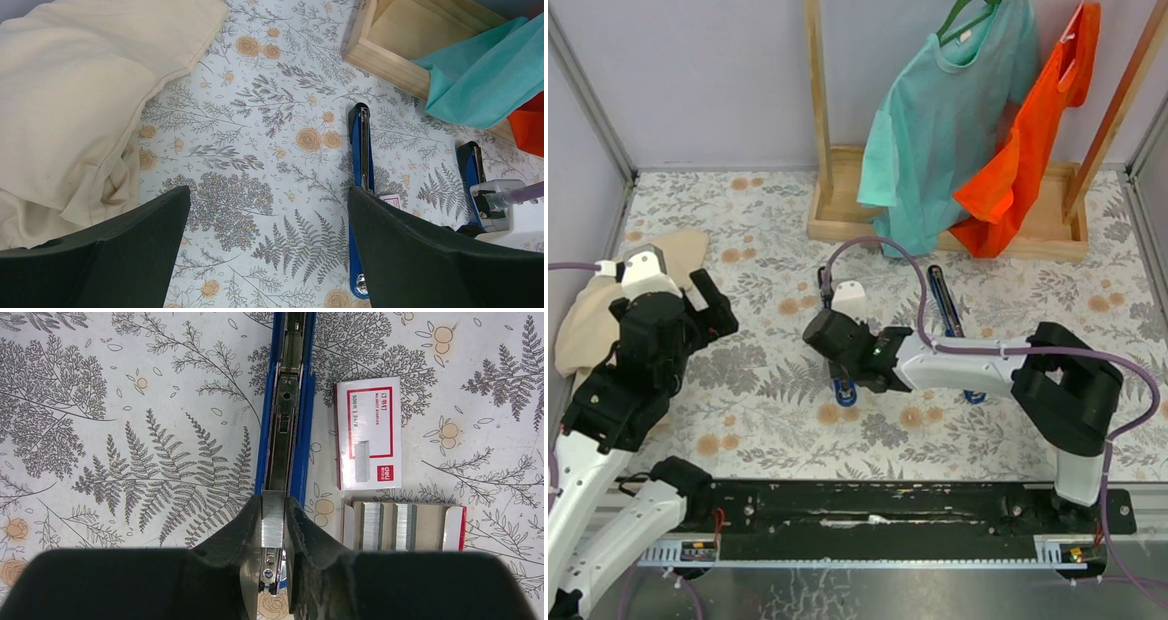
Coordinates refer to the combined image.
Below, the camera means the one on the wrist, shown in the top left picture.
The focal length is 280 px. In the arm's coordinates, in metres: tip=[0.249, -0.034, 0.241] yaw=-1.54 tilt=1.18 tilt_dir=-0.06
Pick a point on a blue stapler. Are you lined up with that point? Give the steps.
Blue stapler: at (361, 167)
Going straight down, the gripper lands at: (230, 220)
Error right in the image ≈ 0.189 m
Error up in the image ≈ 0.080 m
Image right, in the arm's axes = (cos(yaw), sin(yaw)) = (cos(-1.54), sin(-1.54)) = (0.031, -1.000)
Image up, in the arm's axes = (-sin(yaw), cos(yaw)) = (1.000, 0.031)
Move = error right × image right + error up × image up = 0.189 × (0.031, -1.000) + 0.080 × (1.000, 0.031) = (0.086, -0.187) m
New position = tip + move = (0.249, -0.034) + (0.086, -0.187) = (0.335, -0.221) m
Length of the move = √(0.086² + (-0.187)²) = 0.206 m
Lined up (within 0.02 m)? 0.206 ≥ 0.02, so no
